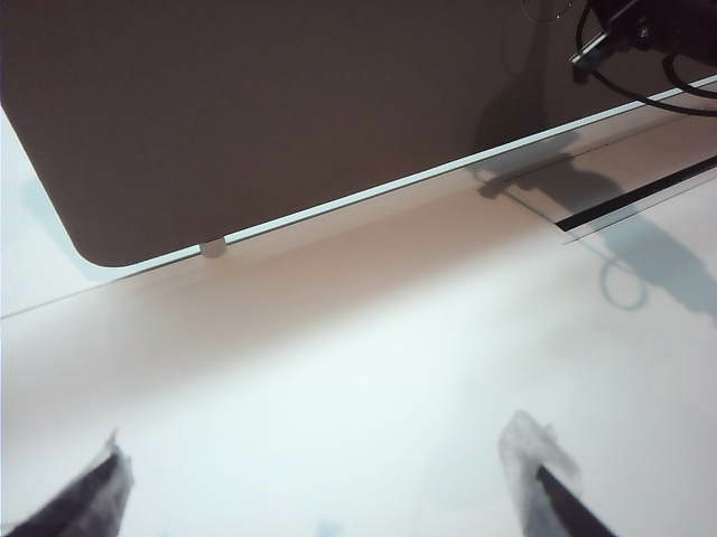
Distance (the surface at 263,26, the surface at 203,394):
0.257 metres
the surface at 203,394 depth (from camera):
0.368 metres
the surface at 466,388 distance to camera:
0.381 metres
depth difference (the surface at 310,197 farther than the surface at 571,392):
0.081 metres
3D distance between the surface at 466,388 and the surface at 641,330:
0.165 metres
